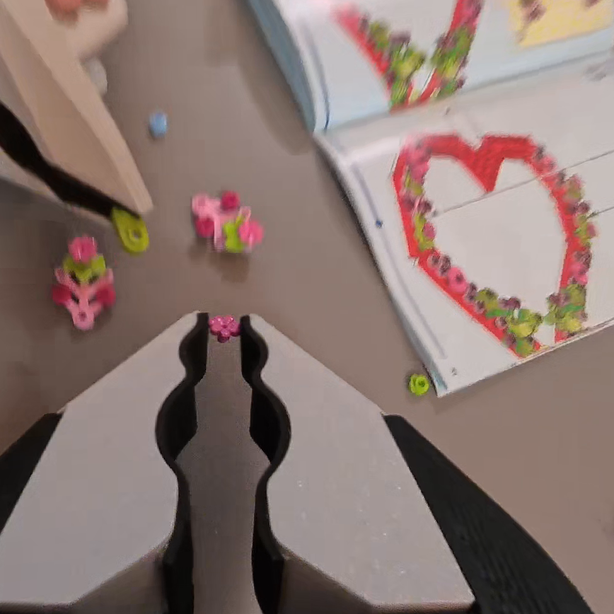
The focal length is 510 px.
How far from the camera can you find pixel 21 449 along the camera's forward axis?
0.08m

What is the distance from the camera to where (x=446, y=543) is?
0.237ft

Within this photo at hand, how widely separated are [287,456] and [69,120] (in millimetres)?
99

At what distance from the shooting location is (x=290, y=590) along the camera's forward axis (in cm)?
6.7

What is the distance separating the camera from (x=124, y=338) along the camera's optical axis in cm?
18.3

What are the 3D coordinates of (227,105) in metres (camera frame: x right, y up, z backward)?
(-0.037, 0.086, -0.231)

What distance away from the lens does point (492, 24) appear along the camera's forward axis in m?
0.26

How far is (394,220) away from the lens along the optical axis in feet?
0.74

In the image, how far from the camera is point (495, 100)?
26.2cm

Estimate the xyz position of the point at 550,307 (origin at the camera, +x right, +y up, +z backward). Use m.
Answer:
(0.100, -0.003, -0.237)

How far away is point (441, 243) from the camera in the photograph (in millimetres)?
230

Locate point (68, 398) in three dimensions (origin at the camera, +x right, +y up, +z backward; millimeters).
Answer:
(-87, -33, -170)

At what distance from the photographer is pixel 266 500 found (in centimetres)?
7.5
